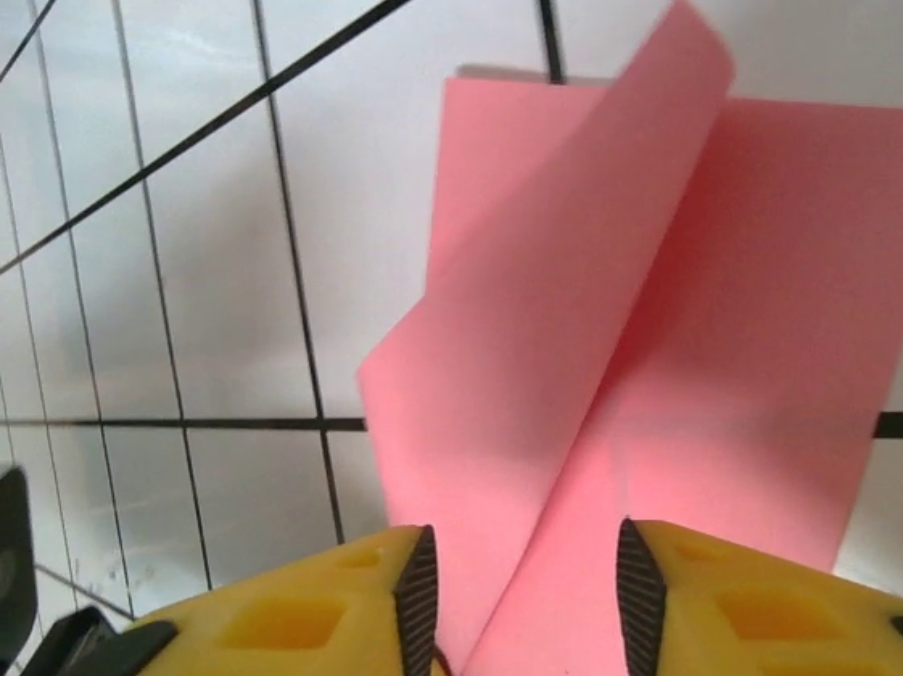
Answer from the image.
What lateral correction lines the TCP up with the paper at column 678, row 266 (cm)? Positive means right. +2.6
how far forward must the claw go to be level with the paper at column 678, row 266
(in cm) 3.5
